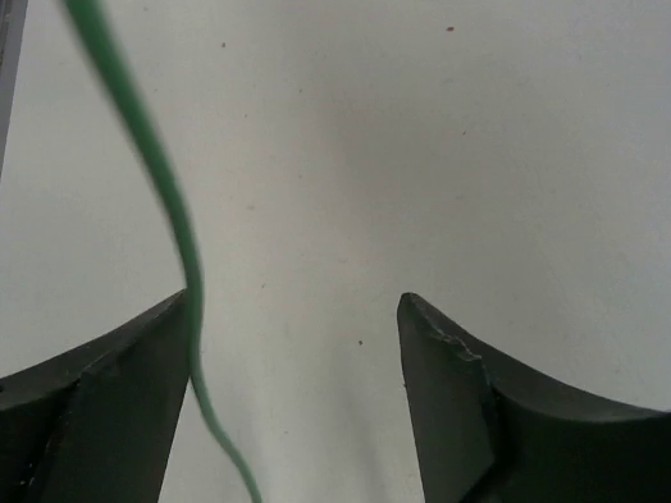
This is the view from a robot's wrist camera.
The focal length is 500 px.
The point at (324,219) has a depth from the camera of 0.36 m.
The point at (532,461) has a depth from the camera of 0.06 m.
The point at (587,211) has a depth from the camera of 0.34 m.
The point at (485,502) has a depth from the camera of 0.08 m.
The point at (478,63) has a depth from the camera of 0.43 m.
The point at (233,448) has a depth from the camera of 0.28 m.
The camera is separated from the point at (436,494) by 0.11 m.
